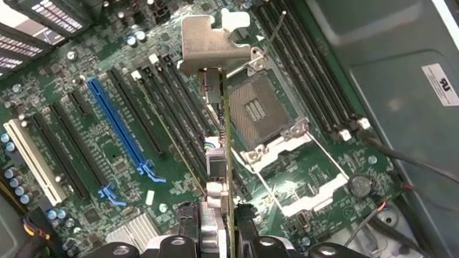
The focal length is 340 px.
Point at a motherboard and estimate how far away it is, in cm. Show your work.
Position in the image: (104, 129)
Opposite edges: (48, 217), (328, 47)
Span in the image = √((328 − 48)² + (217 − 47)²) = 328 px
Real span ≈ 30.6 cm
Distance = focal length × real span / span in the image = 340 × 30.6 / 328 = 31.7 cm
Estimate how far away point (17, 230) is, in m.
0.30
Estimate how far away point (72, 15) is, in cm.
26.9
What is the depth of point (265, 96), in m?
0.32
